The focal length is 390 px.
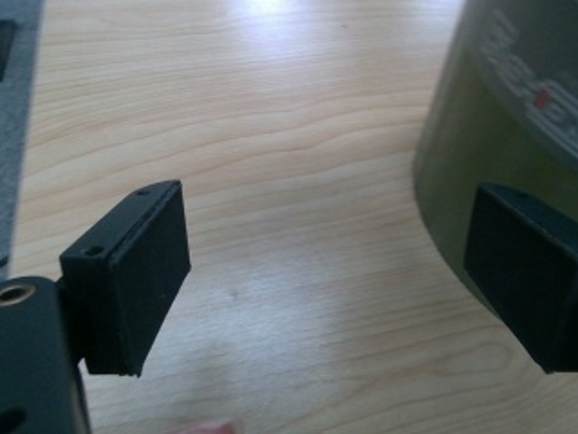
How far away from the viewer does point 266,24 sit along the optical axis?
0.248m

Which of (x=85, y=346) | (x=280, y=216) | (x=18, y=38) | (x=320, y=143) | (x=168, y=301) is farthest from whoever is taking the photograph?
(x=18, y=38)

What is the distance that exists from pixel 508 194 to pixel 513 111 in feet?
0.124

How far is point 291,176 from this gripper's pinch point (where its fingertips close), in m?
0.077

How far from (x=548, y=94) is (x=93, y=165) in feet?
0.581

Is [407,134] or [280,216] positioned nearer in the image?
[280,216]

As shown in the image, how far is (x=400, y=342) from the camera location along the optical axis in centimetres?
14.2

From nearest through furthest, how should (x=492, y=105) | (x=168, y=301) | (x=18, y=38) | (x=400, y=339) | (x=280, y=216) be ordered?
(x=168, y=301), (x=492, y=105), (x=400, y=339), (x=280, y=216), (x=18, y=38)

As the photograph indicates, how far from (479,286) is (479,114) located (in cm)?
6.1

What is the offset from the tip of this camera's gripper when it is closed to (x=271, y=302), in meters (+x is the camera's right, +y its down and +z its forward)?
(-0.016, 0.037, 0.041)

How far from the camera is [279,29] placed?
9.69 inches

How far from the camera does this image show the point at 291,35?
24.4 centimetres

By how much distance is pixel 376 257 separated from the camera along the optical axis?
16.1 cm

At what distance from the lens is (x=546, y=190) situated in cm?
10.3

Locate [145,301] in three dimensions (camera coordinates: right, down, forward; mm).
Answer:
(-30, 18, 83)

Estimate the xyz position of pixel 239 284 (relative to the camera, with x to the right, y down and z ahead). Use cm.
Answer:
(-1.9, 2.6, 15.2)

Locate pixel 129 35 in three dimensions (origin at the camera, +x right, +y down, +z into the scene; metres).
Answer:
(-0.094, -0.107, 0.234)

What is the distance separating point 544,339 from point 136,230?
8.6cm

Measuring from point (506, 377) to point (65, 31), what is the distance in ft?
0.930

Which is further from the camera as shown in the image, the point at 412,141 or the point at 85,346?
the point at 412,141

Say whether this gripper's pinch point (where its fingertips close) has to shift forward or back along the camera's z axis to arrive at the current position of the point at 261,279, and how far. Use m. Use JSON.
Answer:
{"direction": "forward", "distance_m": 0.046}

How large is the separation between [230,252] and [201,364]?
4.4 cm

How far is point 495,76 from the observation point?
0.386 feet

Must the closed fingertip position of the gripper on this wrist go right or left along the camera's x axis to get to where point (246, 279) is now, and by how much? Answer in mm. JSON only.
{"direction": "left", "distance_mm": 26}

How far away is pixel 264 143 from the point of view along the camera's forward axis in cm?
19.3

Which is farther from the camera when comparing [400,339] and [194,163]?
[194,163]

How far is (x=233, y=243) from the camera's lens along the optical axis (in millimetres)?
162
